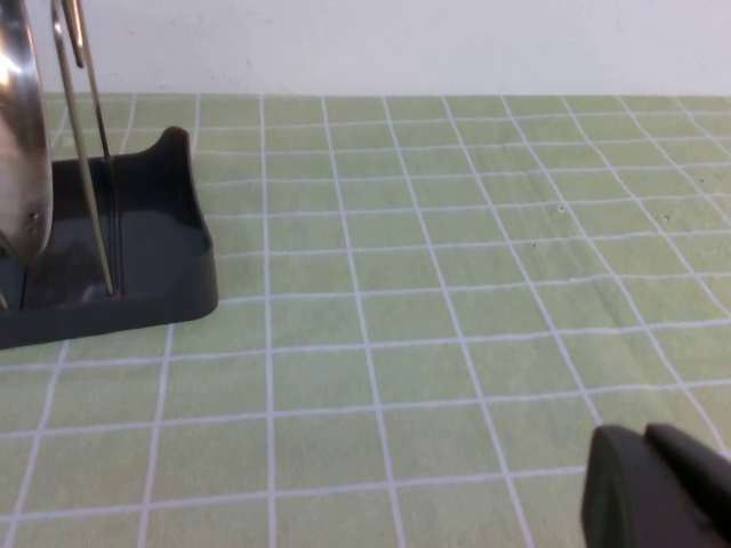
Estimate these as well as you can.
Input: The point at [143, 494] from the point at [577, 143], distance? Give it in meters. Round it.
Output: Close to 0.41 meters.
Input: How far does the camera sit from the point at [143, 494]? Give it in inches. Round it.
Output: It's roughly 11 inches from the lens.
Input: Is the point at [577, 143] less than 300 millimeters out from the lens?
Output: No.
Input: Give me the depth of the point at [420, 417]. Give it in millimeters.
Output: The depth is 325 millimeters.
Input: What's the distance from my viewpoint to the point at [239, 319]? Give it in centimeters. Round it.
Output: Close to 37 centimeters.
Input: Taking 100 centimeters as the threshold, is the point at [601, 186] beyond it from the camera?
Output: No.
